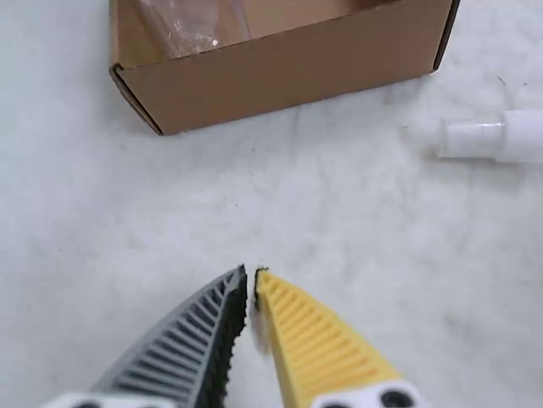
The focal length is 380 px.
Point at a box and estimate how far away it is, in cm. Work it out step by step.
Pixel: (279, 64)
Endpoints: (109, 67), (438, 67)
Span in pixels = 438 - 109 = 329 px
Actual span ~ 16.4 cm
Depth = focal length * actual span / span in pixels = 380 * 16.4 / 329 = 18.9 cm
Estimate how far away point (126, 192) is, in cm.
20.8
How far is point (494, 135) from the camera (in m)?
0.17
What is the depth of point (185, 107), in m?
0.20
